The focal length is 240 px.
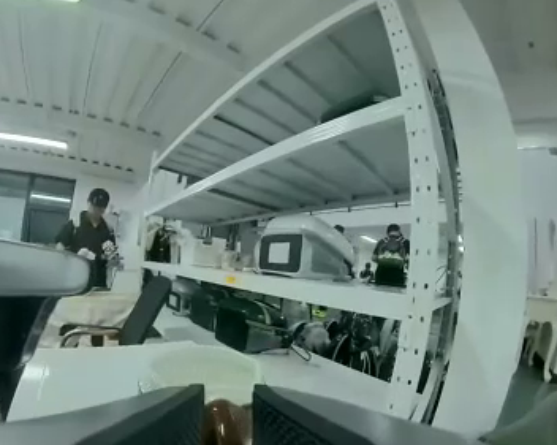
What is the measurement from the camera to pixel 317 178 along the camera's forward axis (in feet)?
3.22

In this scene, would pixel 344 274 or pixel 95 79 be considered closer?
pixel 344 274

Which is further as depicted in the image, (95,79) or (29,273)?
(95,79)

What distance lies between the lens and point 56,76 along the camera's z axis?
1742mm

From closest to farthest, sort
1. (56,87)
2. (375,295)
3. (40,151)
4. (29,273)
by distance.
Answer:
(29,273) → (375,295) → (56,87) → (40,151)

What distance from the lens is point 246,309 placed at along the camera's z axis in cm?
107.2

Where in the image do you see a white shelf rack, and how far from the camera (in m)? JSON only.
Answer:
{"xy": [429, 184], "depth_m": 0.432}

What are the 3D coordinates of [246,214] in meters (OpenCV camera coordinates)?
(-0.227, -0.060, 1.697)

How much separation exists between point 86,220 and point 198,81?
1.76 meters

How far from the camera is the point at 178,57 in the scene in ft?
6.30

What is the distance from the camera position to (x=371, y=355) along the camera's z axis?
1.15 meters

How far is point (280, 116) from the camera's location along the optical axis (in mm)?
1255

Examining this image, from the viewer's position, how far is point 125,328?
936 mm

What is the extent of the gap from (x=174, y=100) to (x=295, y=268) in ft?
8.64

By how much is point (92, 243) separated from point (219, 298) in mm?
1386

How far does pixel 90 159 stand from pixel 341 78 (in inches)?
189.40

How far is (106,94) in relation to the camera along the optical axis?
2.23 m

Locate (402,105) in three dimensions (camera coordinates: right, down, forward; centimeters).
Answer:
(27.0, -25.6, 49.4)
